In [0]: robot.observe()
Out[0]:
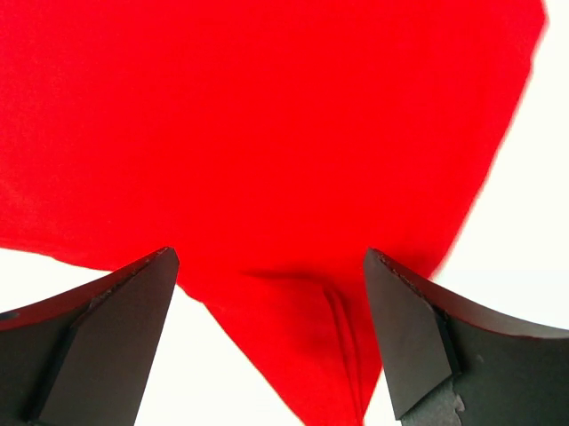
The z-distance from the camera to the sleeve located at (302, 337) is ten inches.
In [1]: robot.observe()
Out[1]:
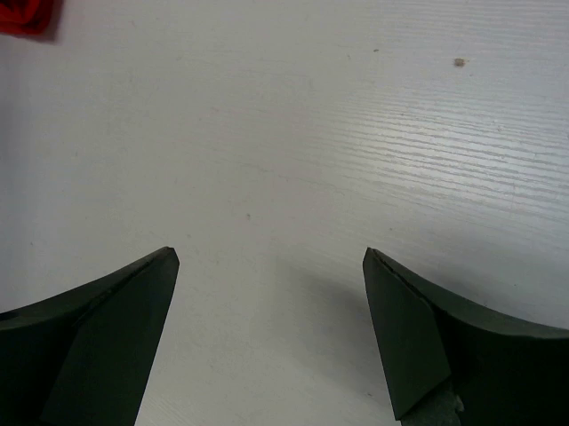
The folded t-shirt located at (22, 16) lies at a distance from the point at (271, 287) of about seventeen inches.
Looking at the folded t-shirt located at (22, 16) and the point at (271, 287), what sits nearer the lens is the point at (271, 287).
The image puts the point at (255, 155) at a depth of eleven inches.
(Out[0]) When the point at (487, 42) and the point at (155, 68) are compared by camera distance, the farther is the point at (155, 68).
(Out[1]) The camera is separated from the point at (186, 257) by thirteen inches.
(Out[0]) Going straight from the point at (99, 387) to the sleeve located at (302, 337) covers seven inches.
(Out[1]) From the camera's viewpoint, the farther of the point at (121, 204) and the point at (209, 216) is the point at (121, 204).
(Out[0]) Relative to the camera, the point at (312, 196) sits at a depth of ten inches.
